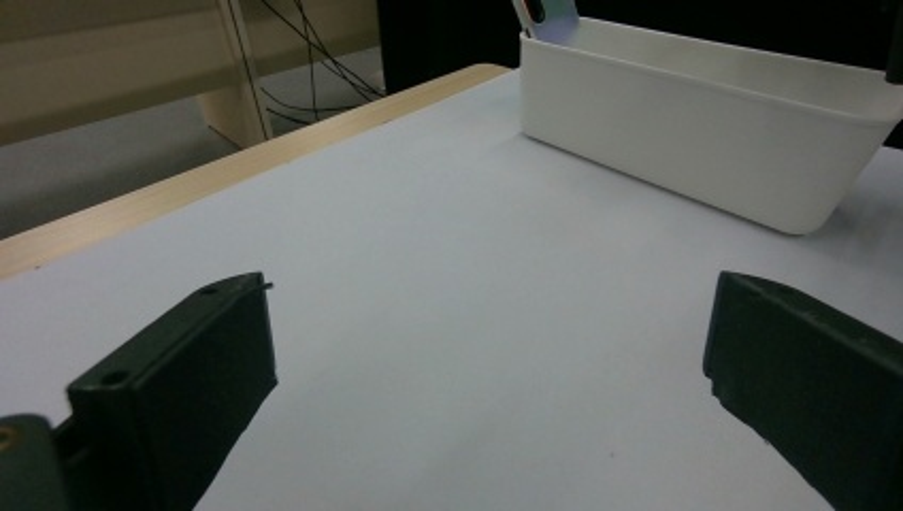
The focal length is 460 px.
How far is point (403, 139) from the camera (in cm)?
46.7
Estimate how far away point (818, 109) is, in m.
0.282
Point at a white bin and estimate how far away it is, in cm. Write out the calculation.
Position in the image: (750, 128)
Edges: (523, 95), (869, 158)
Size in the image = sqrt((869 - 523)**2 + (158 - 95)**2) = 352 px
Actual size ~ 25.6 cm
Distance from the camera = focal length * actual size / size in the image = 460 * 25.6 / 352 = 33.5 cm
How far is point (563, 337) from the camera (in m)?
0.270
